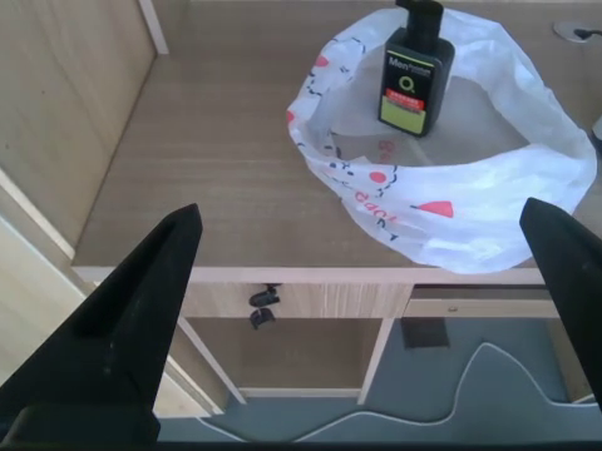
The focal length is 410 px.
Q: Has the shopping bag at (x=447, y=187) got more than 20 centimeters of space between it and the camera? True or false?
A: True.
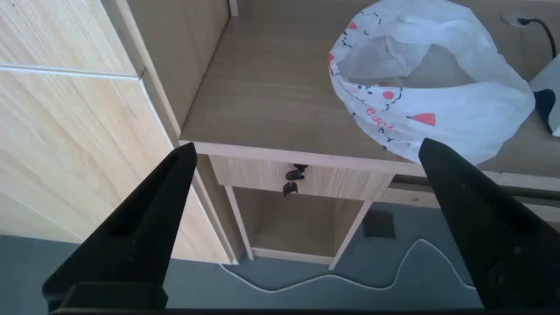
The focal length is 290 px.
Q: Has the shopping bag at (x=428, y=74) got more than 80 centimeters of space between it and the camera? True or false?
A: False.
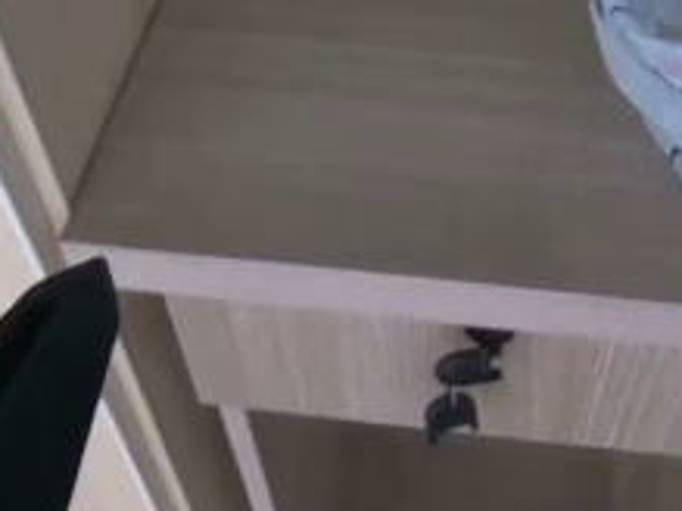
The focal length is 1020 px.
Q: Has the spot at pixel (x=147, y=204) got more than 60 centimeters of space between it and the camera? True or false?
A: False.
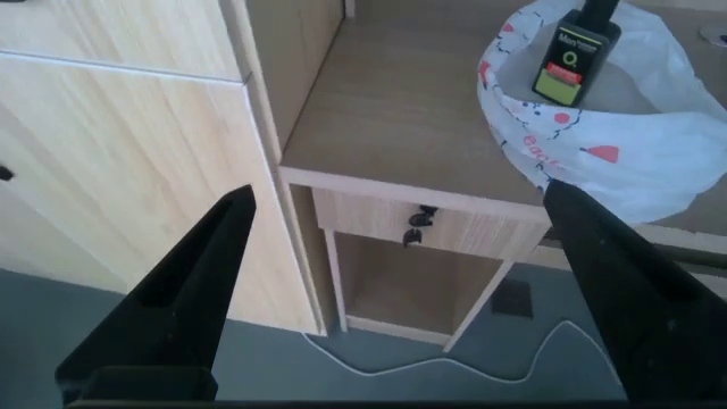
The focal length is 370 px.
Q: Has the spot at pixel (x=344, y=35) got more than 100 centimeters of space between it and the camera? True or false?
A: False.
